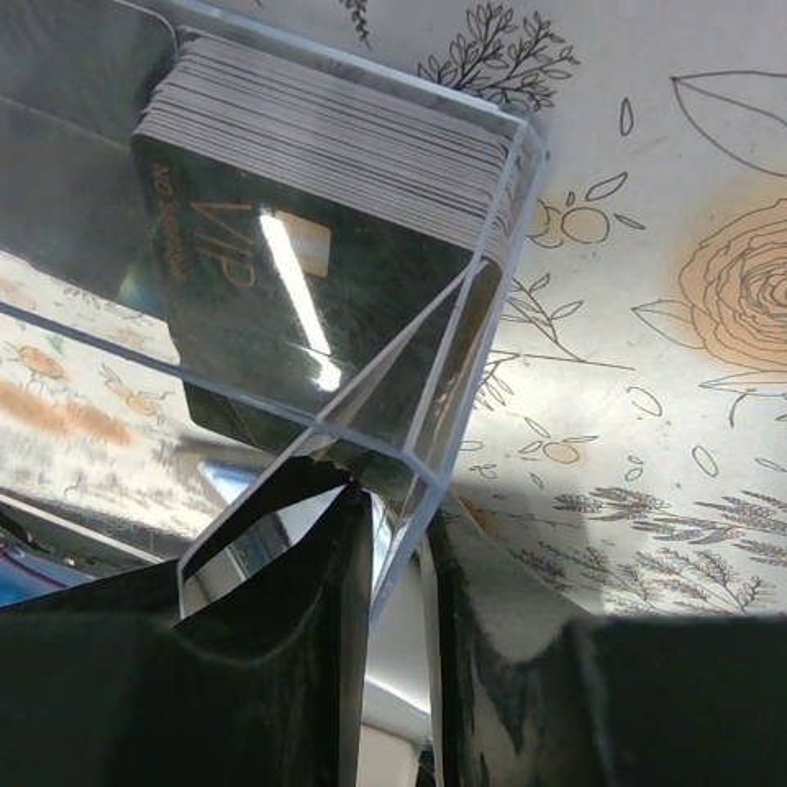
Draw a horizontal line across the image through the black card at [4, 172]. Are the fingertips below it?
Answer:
yes
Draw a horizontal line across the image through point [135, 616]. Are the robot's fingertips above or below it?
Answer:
above
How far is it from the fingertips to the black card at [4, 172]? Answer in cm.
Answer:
approx 12 cm
